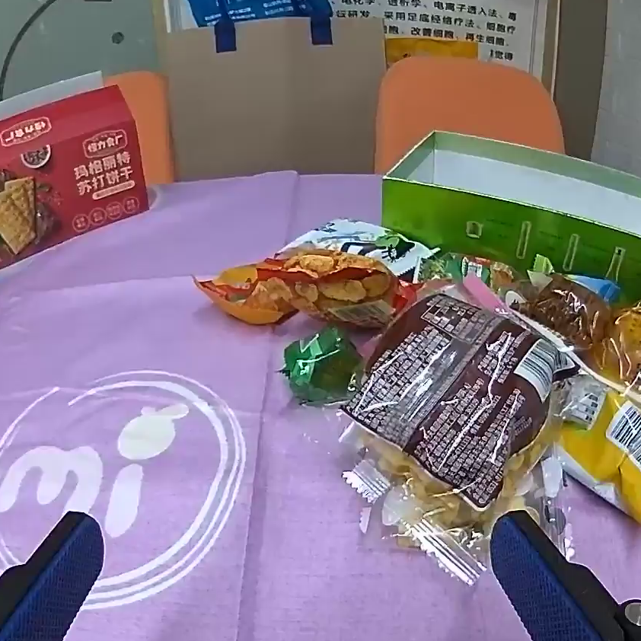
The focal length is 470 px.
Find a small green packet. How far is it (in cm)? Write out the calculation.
Pixel: (323, 363)
Edge pixels: (289, 386), (358, 353)
Size in the image = √((358 - 289)² + (386 - 353)²) = 76 px
Actual size ≈ 3.8 cm
Depth = focal length · actual size / size in the image = 470 · 3.8 / 76 = 23.5 cm
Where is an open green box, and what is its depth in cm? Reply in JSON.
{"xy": [547, 218], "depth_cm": 27.9}
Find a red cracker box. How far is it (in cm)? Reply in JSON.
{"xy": [37, 180], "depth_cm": 38.9}
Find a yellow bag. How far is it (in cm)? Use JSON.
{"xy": [639, 454], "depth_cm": 16.6}
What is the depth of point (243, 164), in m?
0.84
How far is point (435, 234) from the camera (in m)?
0.33
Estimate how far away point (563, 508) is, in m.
0.18
